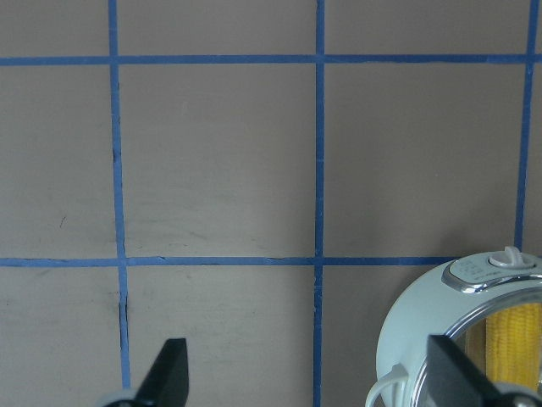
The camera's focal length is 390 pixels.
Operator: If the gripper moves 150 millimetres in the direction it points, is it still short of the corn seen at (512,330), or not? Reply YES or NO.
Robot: YES
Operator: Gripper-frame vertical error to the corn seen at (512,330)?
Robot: 90 millimetres down
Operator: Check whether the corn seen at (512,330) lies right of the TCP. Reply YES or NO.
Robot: YES
